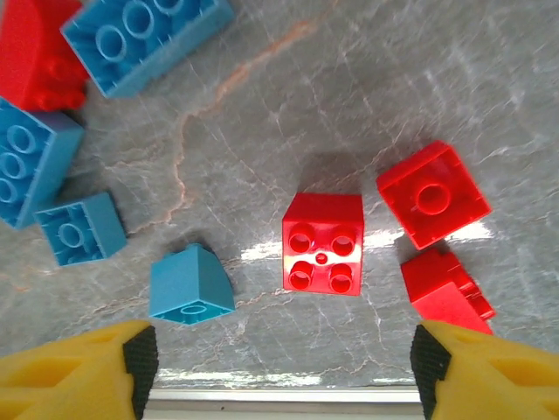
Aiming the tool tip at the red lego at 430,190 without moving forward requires 0.059 m right and 0.019 m up.
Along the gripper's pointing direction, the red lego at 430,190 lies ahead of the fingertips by 0.058 m.
